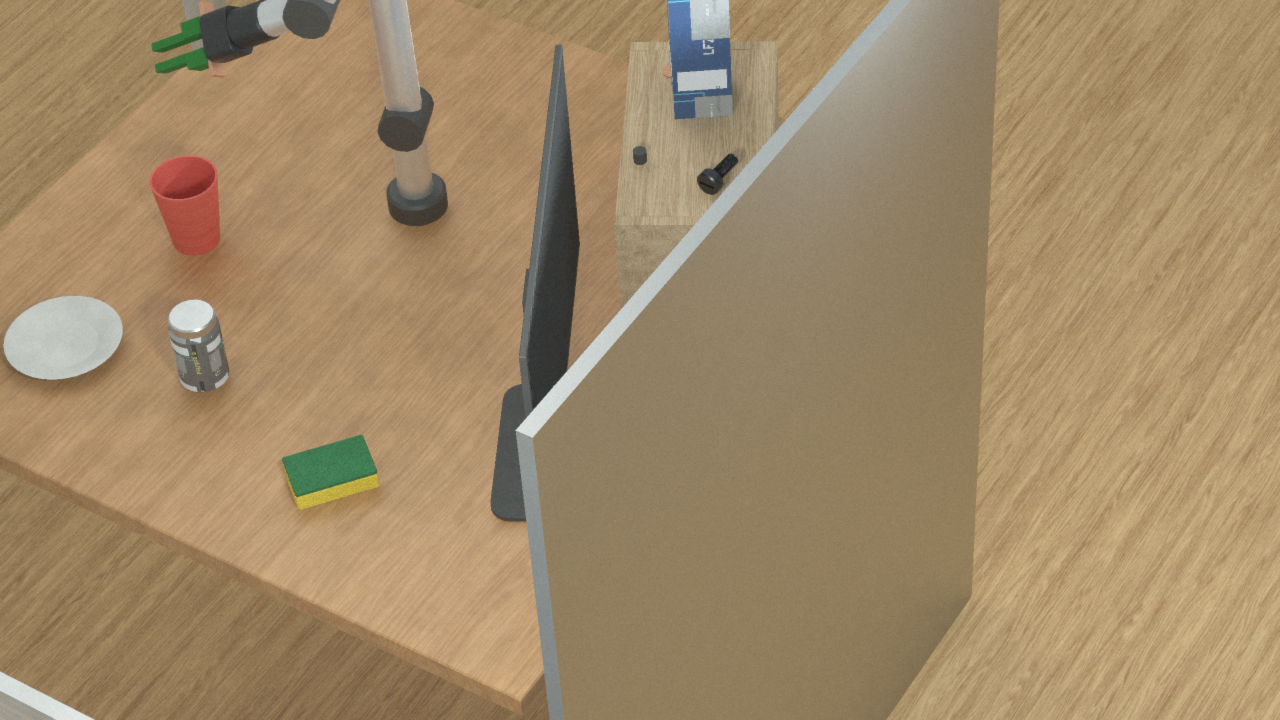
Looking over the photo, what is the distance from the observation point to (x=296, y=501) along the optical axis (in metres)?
3.43

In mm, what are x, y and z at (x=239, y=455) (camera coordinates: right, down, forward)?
(-483, 115, 3503)

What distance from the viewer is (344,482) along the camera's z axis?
3428 mm

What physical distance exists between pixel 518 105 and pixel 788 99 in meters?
1.33

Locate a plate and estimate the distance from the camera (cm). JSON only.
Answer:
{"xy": [63, 337], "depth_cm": 365.8}

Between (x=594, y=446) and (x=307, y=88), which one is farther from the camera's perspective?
(x=307, y=88)

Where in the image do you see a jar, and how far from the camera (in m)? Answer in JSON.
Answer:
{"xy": [198, 346], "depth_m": 3.520}

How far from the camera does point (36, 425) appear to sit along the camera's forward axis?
11.668ft

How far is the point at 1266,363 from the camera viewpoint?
467.2 centimetres

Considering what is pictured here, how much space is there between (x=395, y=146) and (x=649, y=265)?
429mm

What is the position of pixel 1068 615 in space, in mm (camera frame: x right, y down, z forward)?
(638, 380, 4326)

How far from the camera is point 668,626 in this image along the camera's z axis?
334.2cm

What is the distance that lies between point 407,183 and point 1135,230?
64.07 inches

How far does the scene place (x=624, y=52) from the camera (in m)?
5.31

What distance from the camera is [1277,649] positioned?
4.26 m

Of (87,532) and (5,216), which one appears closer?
(87,532)

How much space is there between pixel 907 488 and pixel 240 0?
2097mm

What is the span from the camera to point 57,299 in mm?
3691
